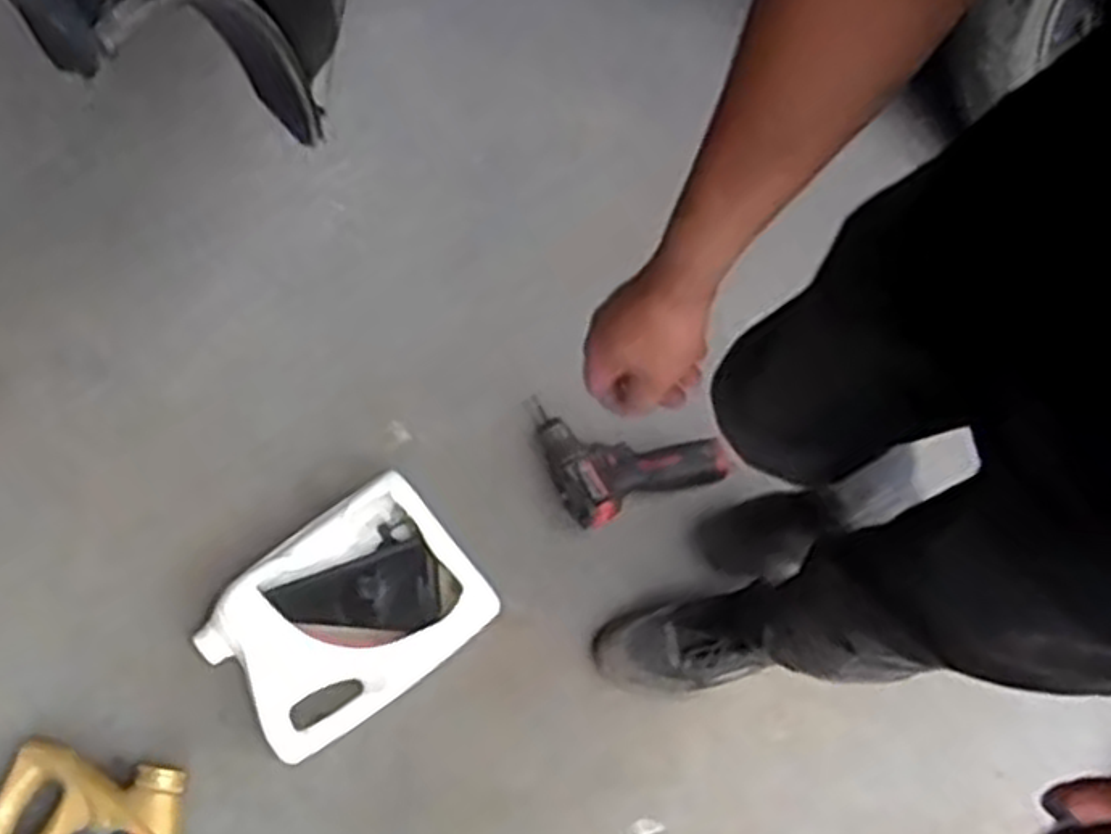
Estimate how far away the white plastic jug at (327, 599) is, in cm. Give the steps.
Endpoints: (261, 733), (478, 570)
Physical span ≈ 31.1 cm
Span in pixels = √((478 − 261)² + (733 − 570)²) = 271 px
Focal length ≈ 1070 px
Depth = focal length × physical span ÷ span in pixels = 1070 × 31.1 ÷ 271 = 122.8 cm
